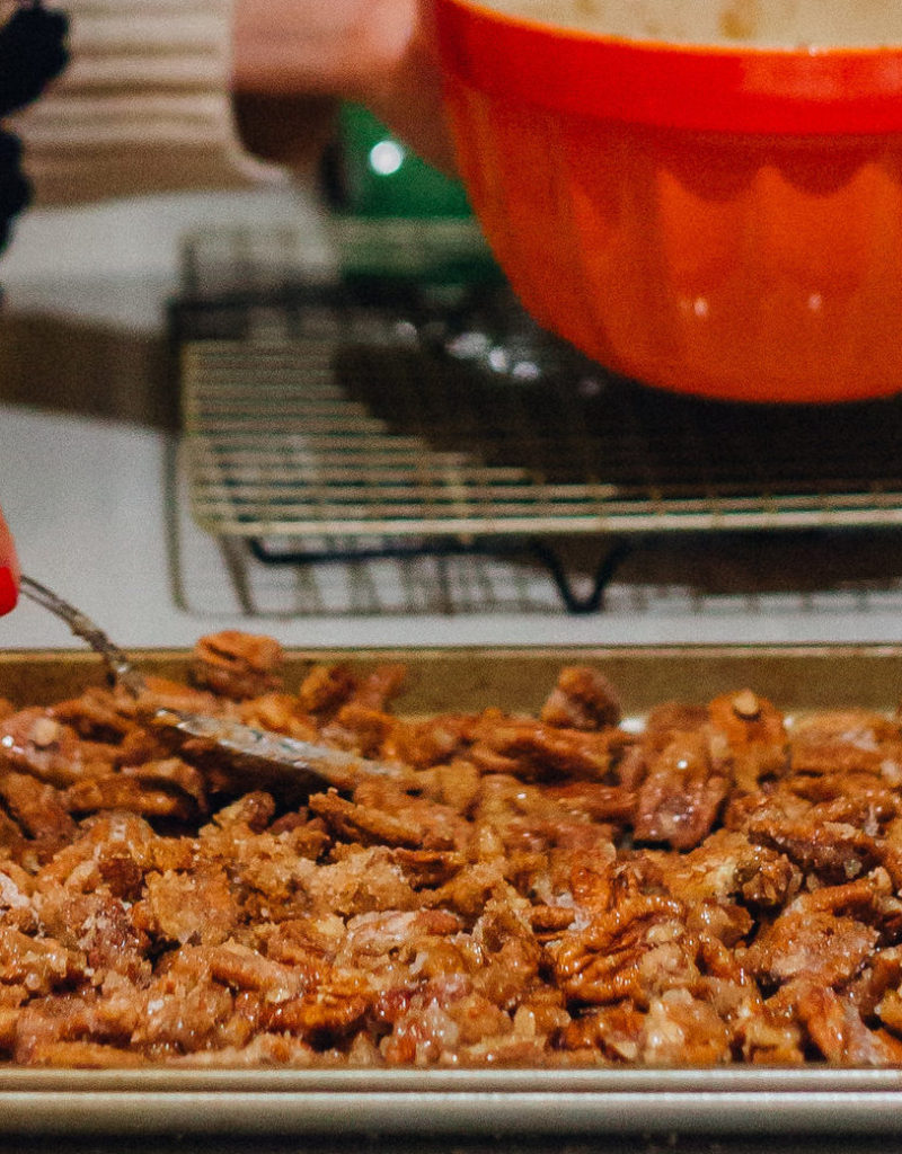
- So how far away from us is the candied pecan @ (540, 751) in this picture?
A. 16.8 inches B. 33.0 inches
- A
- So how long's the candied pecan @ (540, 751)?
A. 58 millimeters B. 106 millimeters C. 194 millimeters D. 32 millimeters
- D
